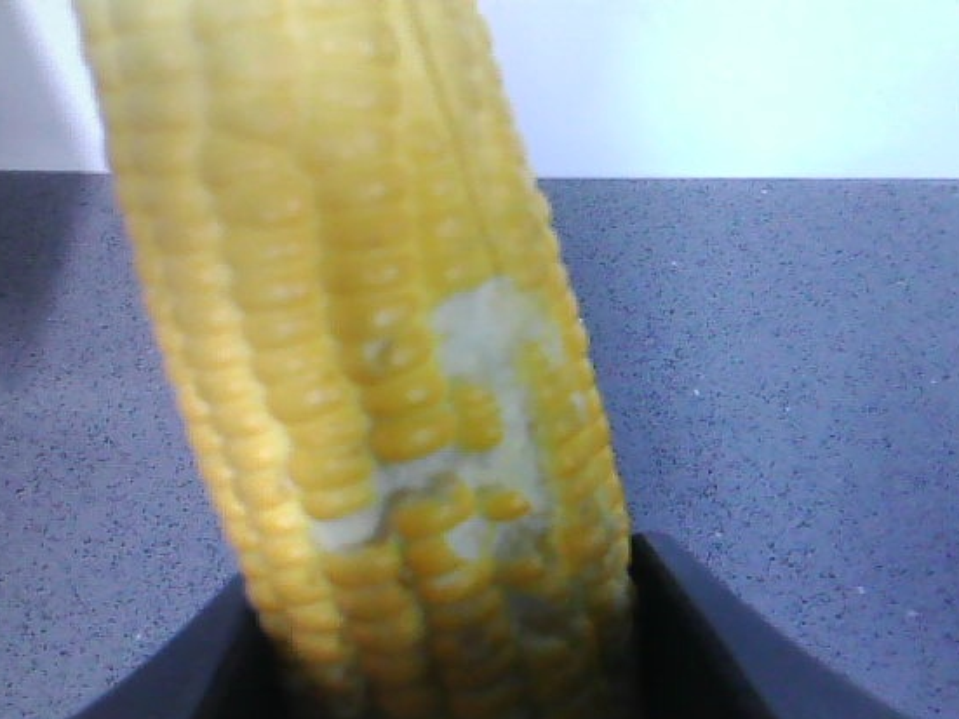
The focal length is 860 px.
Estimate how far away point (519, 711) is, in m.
0.099
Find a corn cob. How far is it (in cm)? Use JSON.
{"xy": [371, 338], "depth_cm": 8.4}
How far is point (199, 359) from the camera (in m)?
0.087
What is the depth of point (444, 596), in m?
0.093
